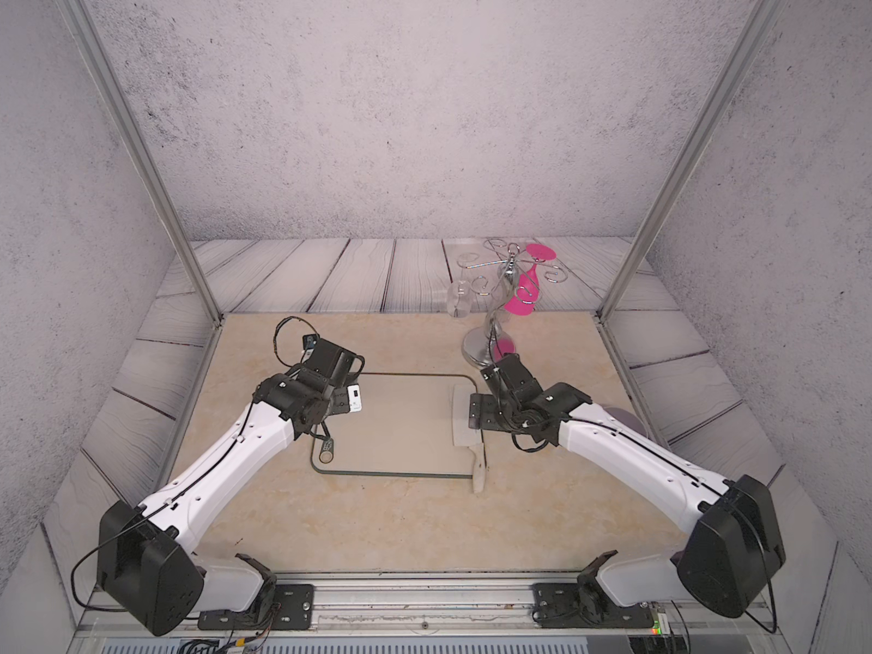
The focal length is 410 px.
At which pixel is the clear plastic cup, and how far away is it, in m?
(458, 297), 1.087 m
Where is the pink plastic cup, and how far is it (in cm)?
(528, 287), 102.6 cm
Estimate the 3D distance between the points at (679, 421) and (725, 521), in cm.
65.0
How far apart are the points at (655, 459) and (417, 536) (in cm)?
50.5
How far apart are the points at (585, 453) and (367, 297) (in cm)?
80.7
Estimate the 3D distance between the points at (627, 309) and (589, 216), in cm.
31.7
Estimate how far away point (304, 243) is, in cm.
109.5
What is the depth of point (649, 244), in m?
1.062
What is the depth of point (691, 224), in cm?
92.1
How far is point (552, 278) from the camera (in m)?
0.916
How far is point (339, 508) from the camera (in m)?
0.868
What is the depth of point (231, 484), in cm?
46.8
